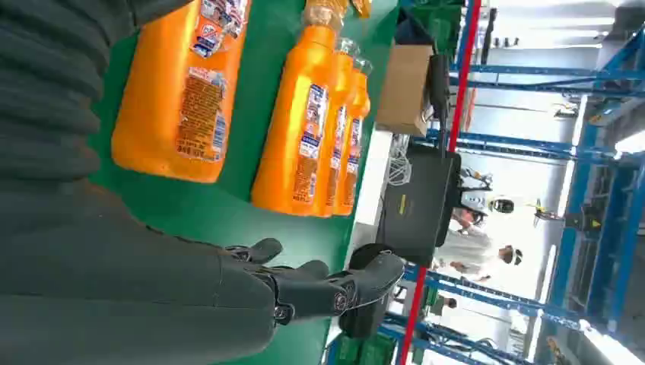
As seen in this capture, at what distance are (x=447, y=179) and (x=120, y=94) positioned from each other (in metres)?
0.992

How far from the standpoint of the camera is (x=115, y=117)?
25.4 cm

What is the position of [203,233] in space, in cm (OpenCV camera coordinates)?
(-13.7, 5.5, 37.5)

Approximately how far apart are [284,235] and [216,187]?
197 mm

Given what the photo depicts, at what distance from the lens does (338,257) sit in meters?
0.824

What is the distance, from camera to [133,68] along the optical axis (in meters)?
0.248

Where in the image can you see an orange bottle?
(181,99)

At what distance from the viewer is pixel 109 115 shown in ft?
0.822

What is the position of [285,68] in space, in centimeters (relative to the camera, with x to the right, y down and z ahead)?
(-5.2, -16.0, 45.3)

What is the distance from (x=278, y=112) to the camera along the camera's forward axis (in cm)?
43.9

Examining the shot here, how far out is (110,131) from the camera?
25.3cm

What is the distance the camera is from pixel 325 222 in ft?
2.324

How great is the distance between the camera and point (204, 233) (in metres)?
0.379
